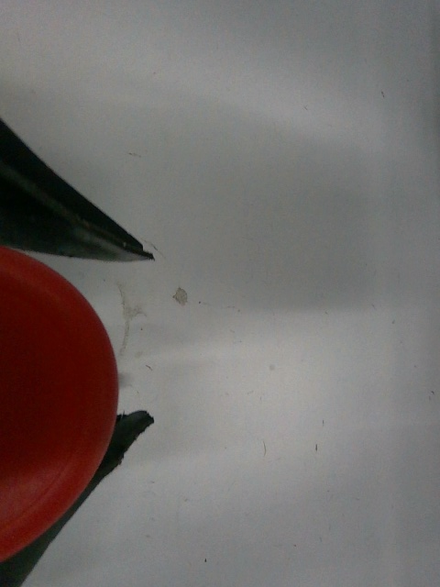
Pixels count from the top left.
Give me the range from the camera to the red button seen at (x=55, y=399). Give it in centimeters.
6.1 centimeters.
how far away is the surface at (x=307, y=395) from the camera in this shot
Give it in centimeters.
14.2 centimeters.
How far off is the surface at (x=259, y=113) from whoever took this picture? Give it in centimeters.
14.3 centimeters.
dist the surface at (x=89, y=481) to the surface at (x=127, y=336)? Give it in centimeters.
4.9 centimeters.
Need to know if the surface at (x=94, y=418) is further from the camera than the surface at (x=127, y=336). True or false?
False.
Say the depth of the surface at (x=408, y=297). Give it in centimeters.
16.5 centimeters.
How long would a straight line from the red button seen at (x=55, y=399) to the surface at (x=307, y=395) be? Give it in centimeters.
10.4 centimeters.
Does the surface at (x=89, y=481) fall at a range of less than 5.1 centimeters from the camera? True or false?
False.
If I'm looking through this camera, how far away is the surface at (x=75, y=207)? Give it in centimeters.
7.4 centimeters.
